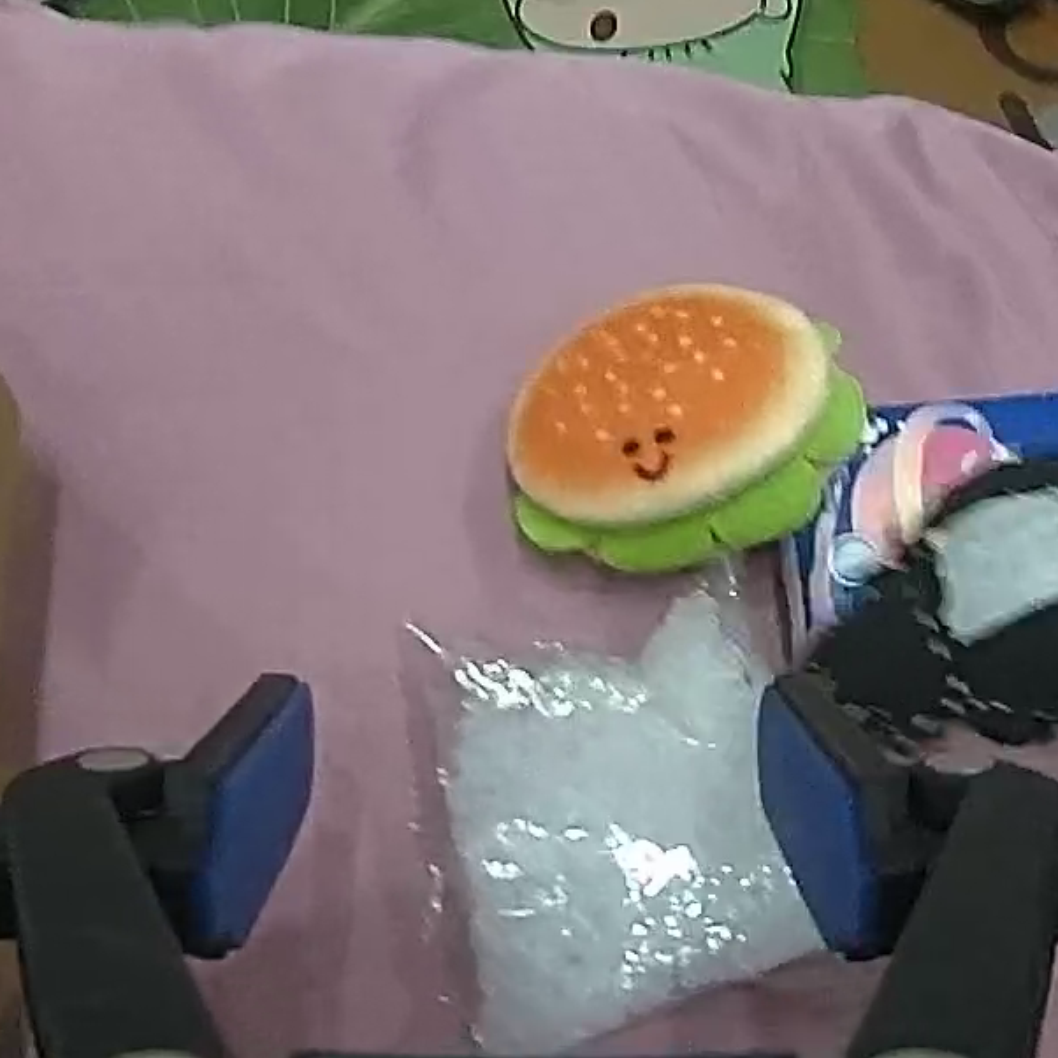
[request] Would you mind estimating how wide the burger toy is? Tell me briefly.
[reply] It measures about 5.7 centimetres.
[request] Estimate how far from the lens the pink bedsheet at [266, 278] is. Tell me briefly.
[reply] About 24.3 centimetres from the camera.
[request] Estimate how far the burger toy at [686, 429] lies from the pink bedsheet at [266, 278] in the physical scene. Tell me briefly.
[reply] Approximately 8.9 centimetres.
